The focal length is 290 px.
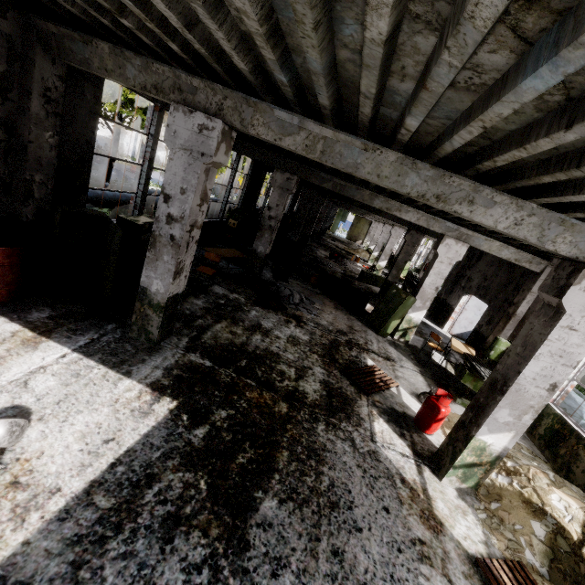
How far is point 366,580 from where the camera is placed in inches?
123

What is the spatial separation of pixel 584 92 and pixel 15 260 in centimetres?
712

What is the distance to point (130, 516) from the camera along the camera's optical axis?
2883mm

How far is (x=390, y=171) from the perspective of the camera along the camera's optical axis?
12.9 feet

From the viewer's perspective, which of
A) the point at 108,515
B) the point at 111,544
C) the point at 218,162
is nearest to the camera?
the point at 111,544

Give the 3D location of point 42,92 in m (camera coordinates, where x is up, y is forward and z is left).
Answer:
(3.24, 4.74, 4.05)

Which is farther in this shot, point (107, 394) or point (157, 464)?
point (107, 394)

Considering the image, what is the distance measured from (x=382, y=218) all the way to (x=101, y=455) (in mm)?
20889

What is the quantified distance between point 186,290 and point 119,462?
5.19 m

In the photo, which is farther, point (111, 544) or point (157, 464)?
point (157, 464)

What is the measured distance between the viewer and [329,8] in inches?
82.4

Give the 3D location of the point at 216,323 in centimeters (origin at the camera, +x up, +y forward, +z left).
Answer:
(-73, 696, 182)

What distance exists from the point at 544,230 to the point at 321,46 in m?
3.53

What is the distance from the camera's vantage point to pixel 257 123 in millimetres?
4137

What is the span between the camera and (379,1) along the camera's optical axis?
5.32 ft

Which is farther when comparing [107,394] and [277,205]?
[277,205]

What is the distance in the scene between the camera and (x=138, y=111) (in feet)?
36.7

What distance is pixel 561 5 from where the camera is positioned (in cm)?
143

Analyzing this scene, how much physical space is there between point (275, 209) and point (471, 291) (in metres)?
9.83

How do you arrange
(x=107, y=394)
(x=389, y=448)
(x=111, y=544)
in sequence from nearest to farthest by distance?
(x=111, y=544), (x=107, y=394), (x=389, y=448)

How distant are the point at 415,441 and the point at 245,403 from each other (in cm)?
341

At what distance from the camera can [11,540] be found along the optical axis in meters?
2.43

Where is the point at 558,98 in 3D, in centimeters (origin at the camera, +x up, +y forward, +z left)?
(139, 209, -190)
